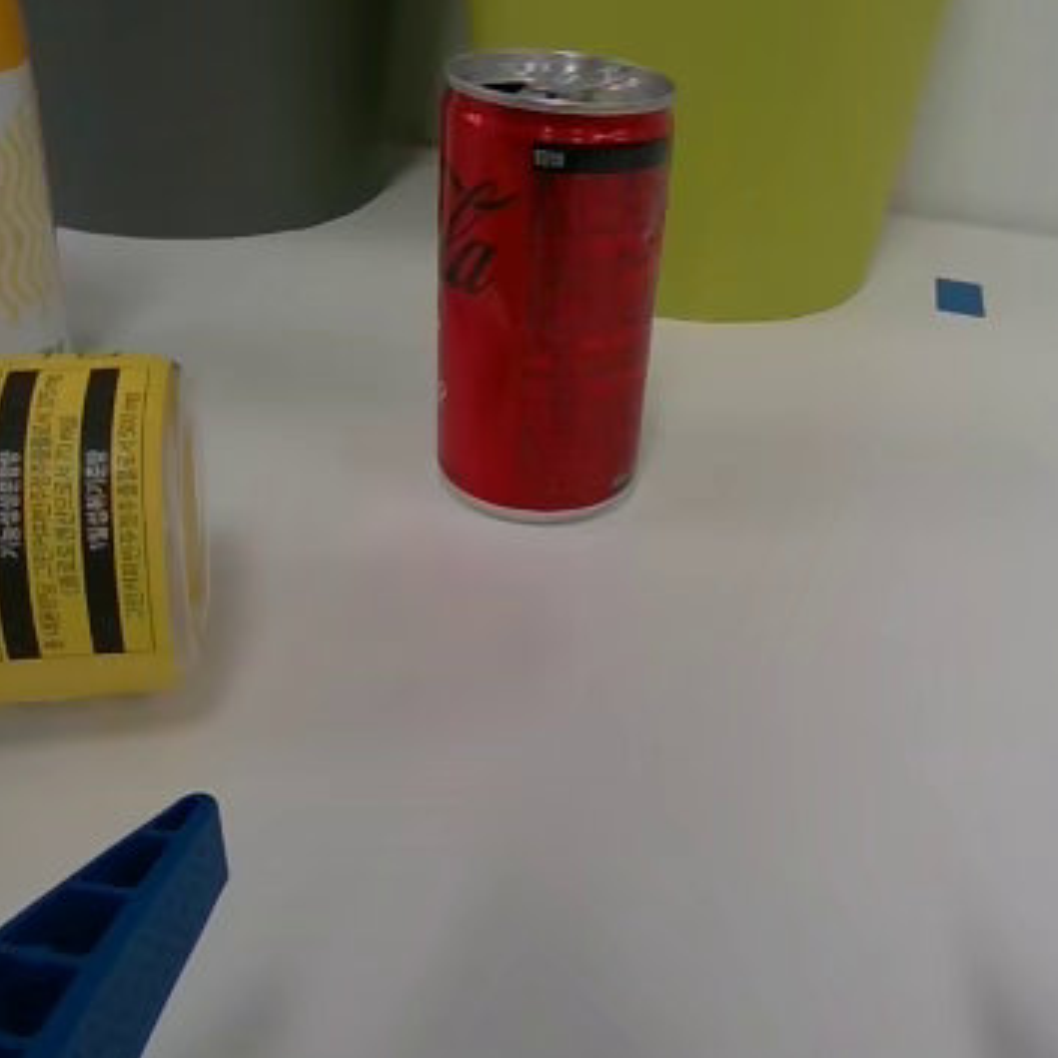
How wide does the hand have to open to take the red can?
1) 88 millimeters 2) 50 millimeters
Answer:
2) 50 millimeters
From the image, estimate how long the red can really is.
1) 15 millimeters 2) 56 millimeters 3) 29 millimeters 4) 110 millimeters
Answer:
4) 110 millimeters
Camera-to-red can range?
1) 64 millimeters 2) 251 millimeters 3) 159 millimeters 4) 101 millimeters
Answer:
2) 251 millimeters
